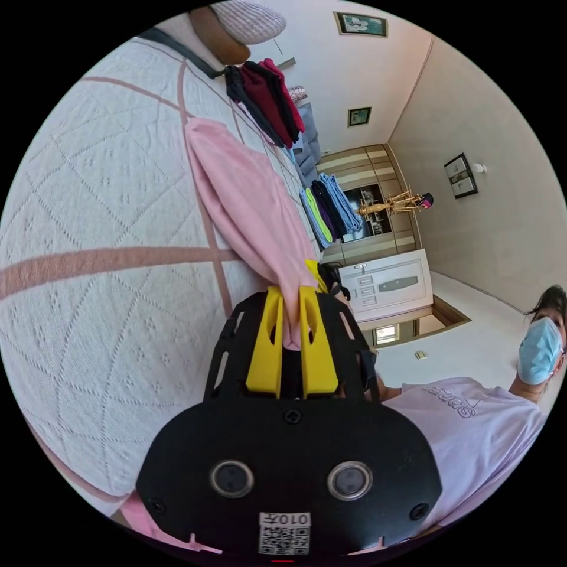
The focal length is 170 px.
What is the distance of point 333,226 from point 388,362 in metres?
1.418

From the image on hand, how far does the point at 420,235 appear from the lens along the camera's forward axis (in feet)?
10.580

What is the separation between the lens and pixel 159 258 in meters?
0.097

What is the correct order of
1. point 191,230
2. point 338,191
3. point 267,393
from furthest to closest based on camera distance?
point 338,191, point 191,230, point 267,393

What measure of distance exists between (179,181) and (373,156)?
5.056 metres

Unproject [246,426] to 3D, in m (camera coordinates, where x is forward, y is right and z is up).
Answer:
(0.043, -0.013, -0.045)

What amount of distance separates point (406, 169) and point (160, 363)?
4.949 m

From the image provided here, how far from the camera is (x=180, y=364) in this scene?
3.87 inches

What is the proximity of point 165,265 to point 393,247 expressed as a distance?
15.531ft

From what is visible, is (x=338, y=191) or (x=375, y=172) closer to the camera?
(x=338, y=191)

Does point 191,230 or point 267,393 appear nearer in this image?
point 267,393

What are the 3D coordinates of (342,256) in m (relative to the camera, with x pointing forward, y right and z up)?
(4.175, 1.535, 0.886)

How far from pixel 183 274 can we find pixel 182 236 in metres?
0.033

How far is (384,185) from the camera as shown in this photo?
3255 mm

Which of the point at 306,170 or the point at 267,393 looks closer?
the point at 267,393

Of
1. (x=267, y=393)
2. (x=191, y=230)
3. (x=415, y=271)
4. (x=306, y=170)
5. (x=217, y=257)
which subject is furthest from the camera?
(x=306, y=170)

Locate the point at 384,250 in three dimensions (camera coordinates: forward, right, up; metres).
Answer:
(3.781, 2.598, 1.024)

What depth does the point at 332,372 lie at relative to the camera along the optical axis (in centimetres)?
6.6

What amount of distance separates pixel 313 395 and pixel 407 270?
3.002m

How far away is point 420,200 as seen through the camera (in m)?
1.455

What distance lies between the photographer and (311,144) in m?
2.531

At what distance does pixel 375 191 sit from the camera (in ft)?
11.269

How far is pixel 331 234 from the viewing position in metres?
1.023
